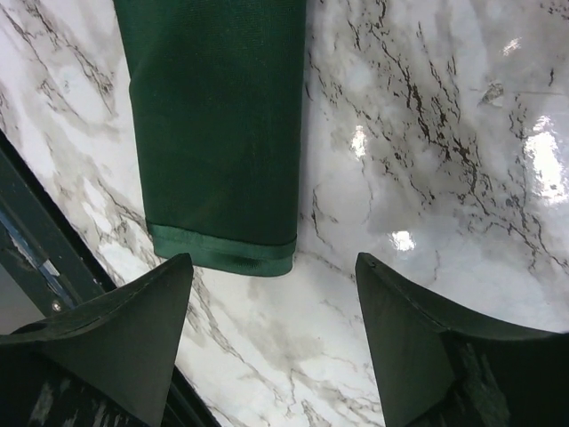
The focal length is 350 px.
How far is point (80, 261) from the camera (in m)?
0.28
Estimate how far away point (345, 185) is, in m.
0.15
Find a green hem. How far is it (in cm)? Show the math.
Location: (212, 253)
Endpoints: (153, 244), (291, 259)
Size in the image = √((291 − 153)² + (259 − 244)²) = 139 px
Actual size ≈ 7.4 cm
Depth = focal length × actual size / size in the image = 350 × 7.4 / 139 = 18.6 cm
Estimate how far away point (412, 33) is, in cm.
11.7
